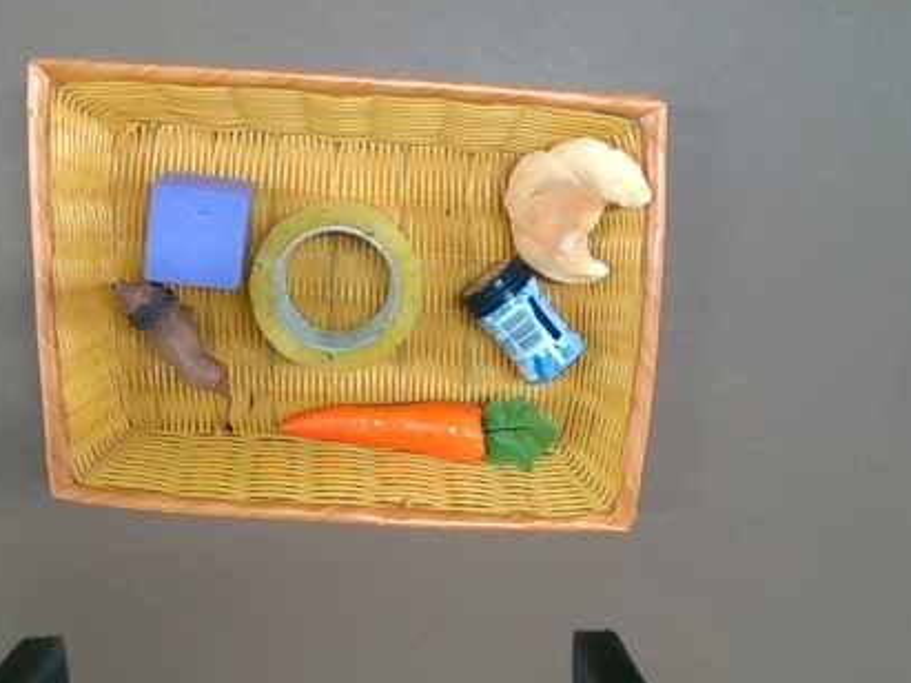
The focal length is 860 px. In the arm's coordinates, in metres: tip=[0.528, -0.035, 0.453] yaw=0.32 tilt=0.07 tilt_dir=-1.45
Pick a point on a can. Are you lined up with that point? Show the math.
Can: pixel (510, 307)
Spot straight below the gripper: (366, 303)
Offset right in the image ≈ 0.095 m
Offset up in the image ≈ 0.002 m
Image right, in the arm's axes = (cos(yaw), sin(yaw)) = (cos(0.32), sin(0.32)) = (0.949, 0.315)
Image up, in the arm's axes = (-sin(yaw), cos(yaw)) = (-0.315, 0.949)
Move = offset right × image right + offset up × image up = 0.095 × (0.949, 0.315) + 0.002 × (-0.315, 0.949) = (0.090, 0.032) m
Goal = tip + move = (0.528, -0.035) + (0.090, 0.032) = (0.618, -0.003) m
Distance to move = √(0.090² + 0.032²) = 0.096 m
Lined up (within 0.02 m)? 0.096 ≥ 0.02, so no
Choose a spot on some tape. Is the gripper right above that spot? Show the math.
Tape: pixel (333, 351)
Spot straight below the gripper: (366, 303)
Offset right in the image ≈ -0.021 m
Offset up in the image ≈ -0.027 m
Image right, in the arm's axes = (cos(yaw), sin(yaw)) = (cos(0.32), sin(0.32)) = (0.949, 0.315)
Image up, in the arm's axes = (-sin(yaw), cos(yaw)) = (-0.315, 0.949)
Move = offset right × image right + offset up × image up = -0.021 × (0.949, 0.315) + (-0.027) × (-0.315, 0.949) = (-0.011, -0.032) m
Goal = tip + move = (0.528, -0.035) + (-0.011, -0.032) = (0.517, -0.067) m
Distance to move = √((-0.011)² + (-0.032)²) = 0.034 m
Lined up (within 0.02 m)? 0.034 ≥ 0.02, so no
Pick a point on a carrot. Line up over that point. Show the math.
Carrot: pixel (504, 431)
Spot straight below the gripper: (366, 303)
Offset right in the image ≈ 0.092 m
Offset up in the image ≈ -0.083 m
Image right, in the arm's axes = (cos(yaw), sin(yaw)) = (cos(0.32), sin(0.32)) = (0.949, 0.315)
Image up, in the arm's axes = (-sin(yaw), cos(yaw)) = (-0.315, 0.949)
Move = offset right × image right + offset up × image up = 0.092 × (0.949, 0.315) + (-0.083) × (-0.315, 0.949) = (0.113, -0.050) m
Goal = tip + move = (0.528, -0.035) + (0.113, -0.050) = (0.641, -0.085) m
Distance to move = √(0.113² + (-0.050)²) = 0.124 m
Lined up already (within 0.02 m)? 0.124 ≥ 0.02, so no
